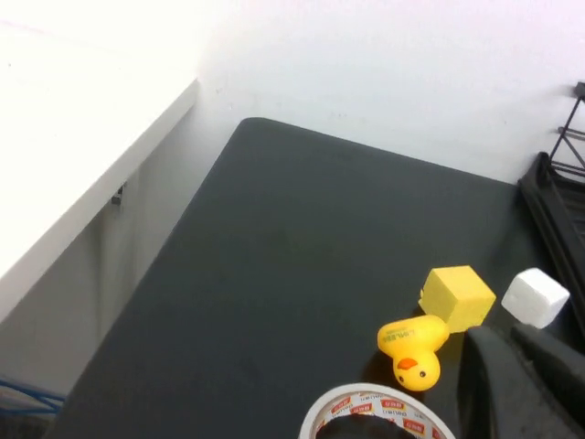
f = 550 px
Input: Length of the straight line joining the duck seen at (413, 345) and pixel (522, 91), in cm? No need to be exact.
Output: Approximately 41 centimetres
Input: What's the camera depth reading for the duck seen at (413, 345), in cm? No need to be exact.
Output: Approximately 35 centimetres
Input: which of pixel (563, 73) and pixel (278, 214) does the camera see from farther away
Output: Pixel (563, 73)
